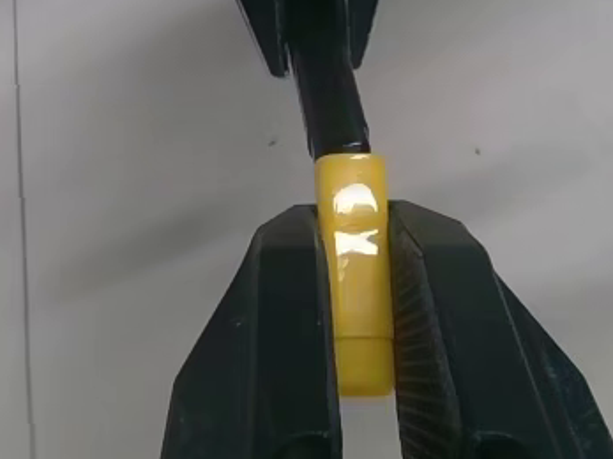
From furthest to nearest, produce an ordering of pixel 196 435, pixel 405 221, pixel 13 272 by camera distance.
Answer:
pixel 13 272
pixel 405 221
pixel 196 435

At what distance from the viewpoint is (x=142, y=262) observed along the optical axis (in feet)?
0.763

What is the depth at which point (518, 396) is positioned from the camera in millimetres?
65

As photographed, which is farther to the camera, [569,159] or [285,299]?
[569,159]

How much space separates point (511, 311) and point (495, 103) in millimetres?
137

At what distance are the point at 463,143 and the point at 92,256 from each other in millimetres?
131

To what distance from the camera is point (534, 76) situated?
19.7 centimetres

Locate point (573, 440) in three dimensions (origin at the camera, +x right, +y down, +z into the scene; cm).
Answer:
(2.3, 1.8, 6.3)

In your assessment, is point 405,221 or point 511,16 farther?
point 511,16

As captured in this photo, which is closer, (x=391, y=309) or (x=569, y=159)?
(x=391, y=309)

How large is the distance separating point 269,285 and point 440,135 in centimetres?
13.8

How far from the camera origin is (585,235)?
0.590 feet

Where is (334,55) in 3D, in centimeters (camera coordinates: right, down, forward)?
(0.4, -2.7, 10.8)

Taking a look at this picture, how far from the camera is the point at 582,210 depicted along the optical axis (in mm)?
182

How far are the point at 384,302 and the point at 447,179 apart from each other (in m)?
0.114

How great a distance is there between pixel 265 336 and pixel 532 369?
2.6 centimetres

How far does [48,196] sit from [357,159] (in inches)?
7.58

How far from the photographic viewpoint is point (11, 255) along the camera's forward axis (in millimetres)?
258

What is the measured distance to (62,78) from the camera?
27.5cm

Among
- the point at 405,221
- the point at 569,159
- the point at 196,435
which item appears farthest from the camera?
the point at 569,159

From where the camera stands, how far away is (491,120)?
19.8 cm

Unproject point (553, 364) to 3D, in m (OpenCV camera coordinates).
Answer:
(0.024, 0.013, 0.069)

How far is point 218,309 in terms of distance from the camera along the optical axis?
7.6 cm
